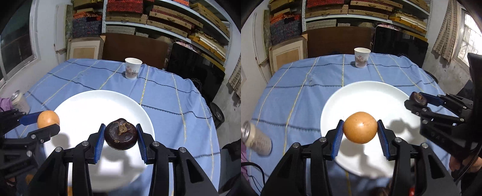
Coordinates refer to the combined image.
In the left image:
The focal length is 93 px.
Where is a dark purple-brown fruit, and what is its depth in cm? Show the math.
Position in the image: (121, 134)
Endpoints: (105, 141), (136, 128)
Apparent span = sqrt((136 - 105)^2 + (141 - 128)^2) = 34 px
Actual span ≈ 3.9 cm
Distance = focal length * actual span / apparent span = 93 * 3.9 / 34 = 10.7 cm
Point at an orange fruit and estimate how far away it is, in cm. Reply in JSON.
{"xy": [48, 119], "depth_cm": 10.1}
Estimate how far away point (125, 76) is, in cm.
41.5
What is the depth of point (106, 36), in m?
1.006
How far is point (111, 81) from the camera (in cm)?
38.0
